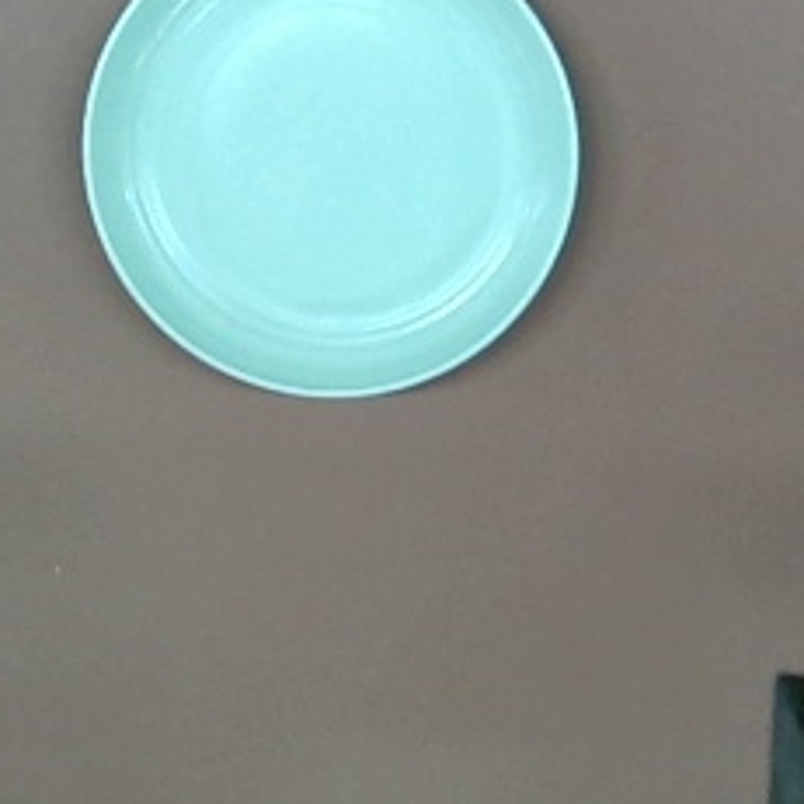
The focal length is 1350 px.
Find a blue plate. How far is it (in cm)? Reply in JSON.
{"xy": [325, 120], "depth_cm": 55.8}
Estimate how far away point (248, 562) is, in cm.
59.3
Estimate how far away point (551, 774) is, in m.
0.603
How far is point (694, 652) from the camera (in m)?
0.593
